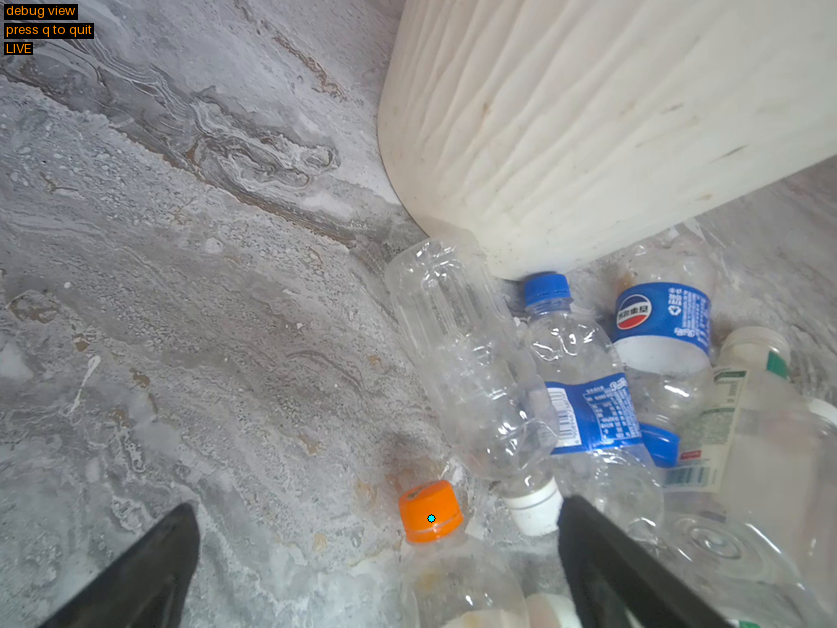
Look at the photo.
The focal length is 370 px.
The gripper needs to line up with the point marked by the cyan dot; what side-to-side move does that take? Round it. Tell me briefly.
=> That's 3cm right.
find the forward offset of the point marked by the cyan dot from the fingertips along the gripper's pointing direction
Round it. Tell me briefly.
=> Something like 6cm.
